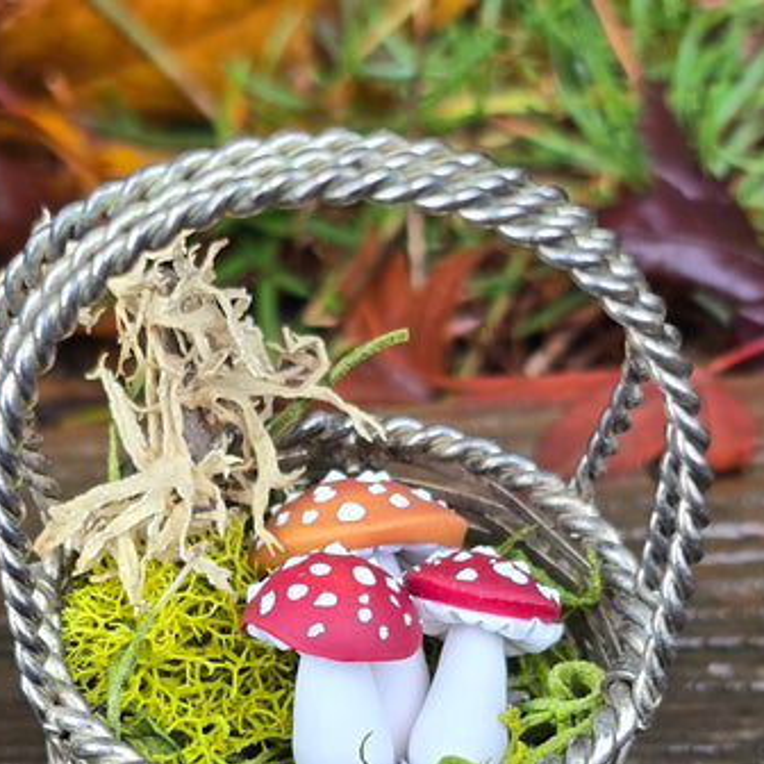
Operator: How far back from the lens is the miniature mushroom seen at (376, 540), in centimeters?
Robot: 19.8
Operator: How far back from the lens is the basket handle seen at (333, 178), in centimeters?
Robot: 16.7
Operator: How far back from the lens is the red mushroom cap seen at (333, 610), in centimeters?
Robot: 18.1
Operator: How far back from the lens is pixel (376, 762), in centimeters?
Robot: 18.9
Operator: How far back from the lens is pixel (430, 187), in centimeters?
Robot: 16.8
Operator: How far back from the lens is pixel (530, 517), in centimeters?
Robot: 21.4
